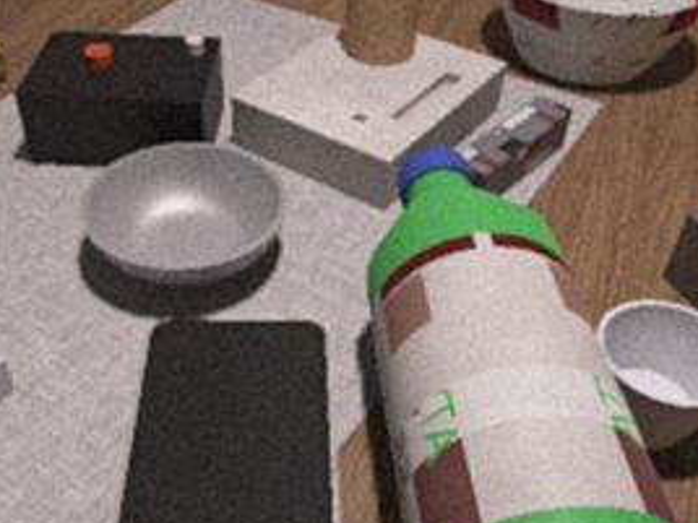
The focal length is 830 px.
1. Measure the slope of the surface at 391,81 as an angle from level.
0°.
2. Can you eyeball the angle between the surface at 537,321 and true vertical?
80°.
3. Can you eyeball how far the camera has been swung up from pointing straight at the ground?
49°.
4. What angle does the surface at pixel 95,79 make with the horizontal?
2°.
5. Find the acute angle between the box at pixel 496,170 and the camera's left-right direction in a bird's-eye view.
50°.
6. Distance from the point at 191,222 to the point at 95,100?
7 centimetres.
